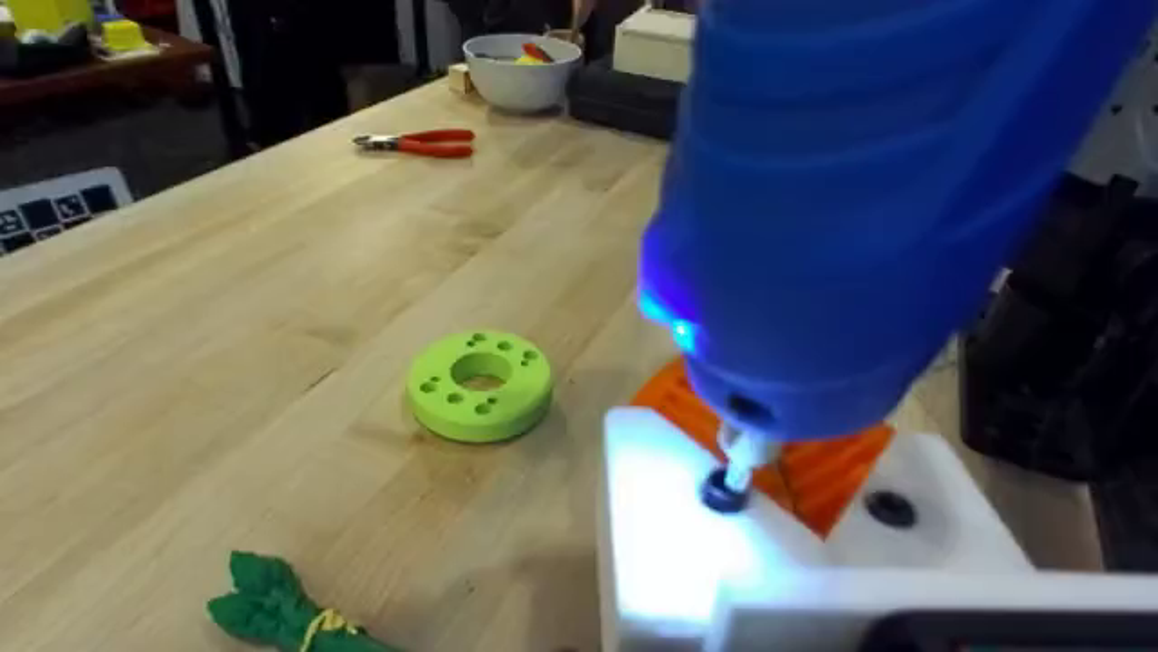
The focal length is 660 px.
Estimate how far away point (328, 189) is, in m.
0.65
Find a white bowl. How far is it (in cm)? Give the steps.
Pixel: (525, 89)
Endpoints: (471, 73), (570, 73)
Apparent size = 570 - 471 = 99 px
Actual size ≈ 12.5 cm
Depth = focal length * actual size / apparent size = 660 * 12.5 / 99 = 83.3 cm
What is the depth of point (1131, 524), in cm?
34.9
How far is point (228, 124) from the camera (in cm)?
266.1
